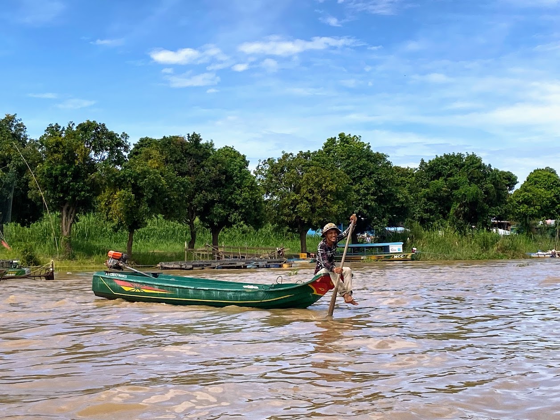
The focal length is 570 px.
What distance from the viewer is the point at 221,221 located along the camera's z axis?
116ft

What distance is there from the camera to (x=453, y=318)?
32.6ft

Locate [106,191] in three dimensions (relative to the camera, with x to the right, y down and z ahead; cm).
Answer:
(-900, -97, 2969)

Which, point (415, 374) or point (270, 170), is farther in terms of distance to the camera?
point (270, 170)

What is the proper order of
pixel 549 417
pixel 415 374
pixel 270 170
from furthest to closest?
pixel 270 170 > pixel 415 374 > pixel 549 417

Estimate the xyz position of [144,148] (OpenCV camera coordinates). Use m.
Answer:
(-8.91, -4.06, 37.50)

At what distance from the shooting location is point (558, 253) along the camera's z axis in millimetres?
35594

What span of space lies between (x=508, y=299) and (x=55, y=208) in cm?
2424

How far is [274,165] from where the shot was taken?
119ft

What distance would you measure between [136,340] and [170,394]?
3.10 meters

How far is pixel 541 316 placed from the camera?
1007 cm

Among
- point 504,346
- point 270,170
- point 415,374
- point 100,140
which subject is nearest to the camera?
point 415,374

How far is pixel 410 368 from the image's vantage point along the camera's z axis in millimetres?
6258

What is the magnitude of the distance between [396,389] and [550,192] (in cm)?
4744

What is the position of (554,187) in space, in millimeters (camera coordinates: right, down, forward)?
(23097, -1912, 48125)

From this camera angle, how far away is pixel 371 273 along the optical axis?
23625 mm

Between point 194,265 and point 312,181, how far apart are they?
9.50 meters

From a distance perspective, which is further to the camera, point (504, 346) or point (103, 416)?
point (504, 346)

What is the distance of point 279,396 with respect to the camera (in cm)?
528

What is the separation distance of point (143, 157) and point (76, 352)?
27780 mm

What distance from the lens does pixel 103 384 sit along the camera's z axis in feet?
18.7

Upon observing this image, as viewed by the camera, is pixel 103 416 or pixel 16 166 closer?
pixel 103 416

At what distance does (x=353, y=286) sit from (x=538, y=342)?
32.0 feet
